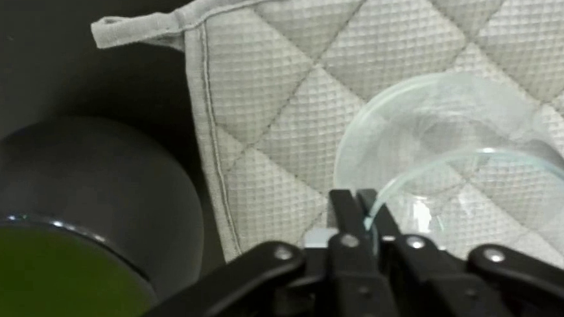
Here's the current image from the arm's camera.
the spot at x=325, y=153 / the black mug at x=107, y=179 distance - 118 mm
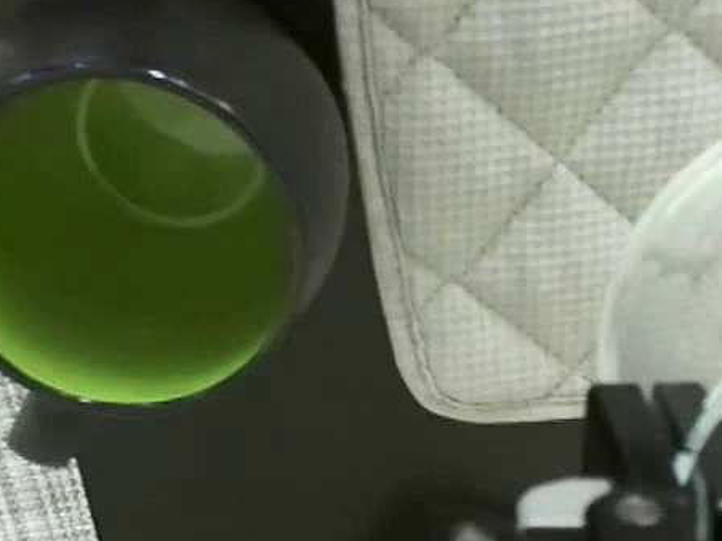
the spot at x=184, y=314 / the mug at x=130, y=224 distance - 53 mm
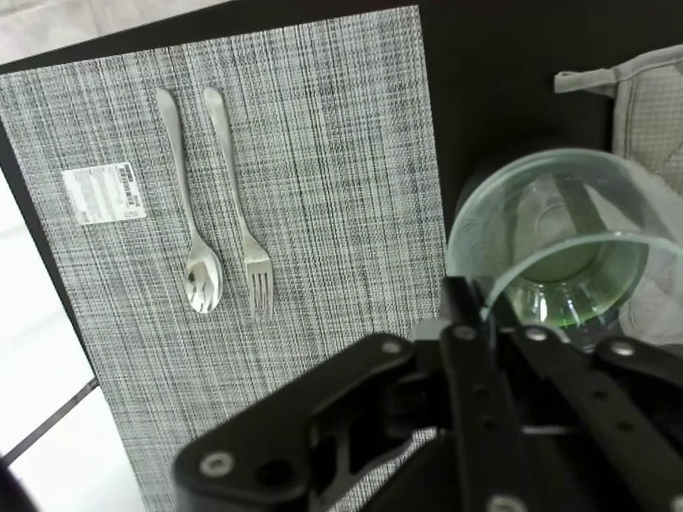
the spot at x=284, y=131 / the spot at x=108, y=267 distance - 201 mm
